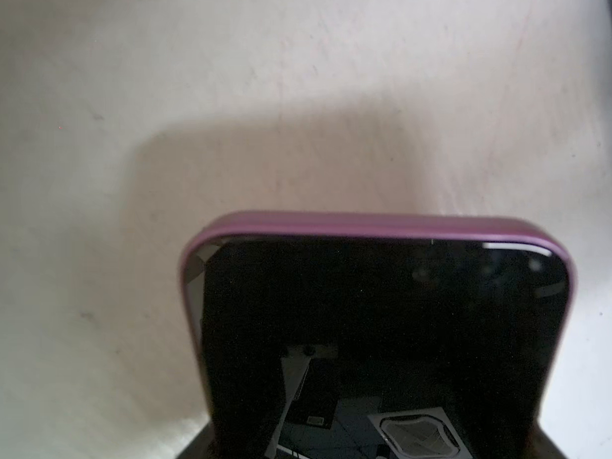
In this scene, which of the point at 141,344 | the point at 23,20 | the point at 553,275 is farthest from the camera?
the point at 141,344

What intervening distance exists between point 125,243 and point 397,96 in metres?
0.08

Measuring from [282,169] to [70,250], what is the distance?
56 millimetres

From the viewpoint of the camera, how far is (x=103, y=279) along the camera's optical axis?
0.10 m

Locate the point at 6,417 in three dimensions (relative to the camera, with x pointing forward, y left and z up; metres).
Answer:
(0.109, 0.080, -0.048)

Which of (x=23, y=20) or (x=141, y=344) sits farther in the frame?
(x=141, y=344)

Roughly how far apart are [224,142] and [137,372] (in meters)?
0.07

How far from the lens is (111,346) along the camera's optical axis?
10.5 centimetres

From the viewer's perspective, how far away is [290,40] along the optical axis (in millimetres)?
84

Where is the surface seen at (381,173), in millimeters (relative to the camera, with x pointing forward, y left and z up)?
(92, -22, 15)

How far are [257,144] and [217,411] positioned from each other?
0.194 ft

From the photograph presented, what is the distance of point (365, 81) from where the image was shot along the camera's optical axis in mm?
86

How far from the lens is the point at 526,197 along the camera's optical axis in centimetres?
9.5

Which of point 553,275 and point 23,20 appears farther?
point 23,20

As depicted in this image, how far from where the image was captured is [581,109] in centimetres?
8.9

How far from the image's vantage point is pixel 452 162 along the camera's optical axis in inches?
3.61

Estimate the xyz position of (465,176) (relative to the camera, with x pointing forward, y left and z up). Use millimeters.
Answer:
(93, -48, 15)

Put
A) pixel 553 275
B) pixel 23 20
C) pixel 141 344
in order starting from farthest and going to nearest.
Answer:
pixel 141 344, pixel 23 20, pixel 553 275

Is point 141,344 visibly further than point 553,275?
Yes

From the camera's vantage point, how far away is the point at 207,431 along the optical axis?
8.7cm

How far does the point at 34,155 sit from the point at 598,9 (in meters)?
0.15

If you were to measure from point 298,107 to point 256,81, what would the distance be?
11 mm

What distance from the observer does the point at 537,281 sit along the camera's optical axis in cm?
5.2
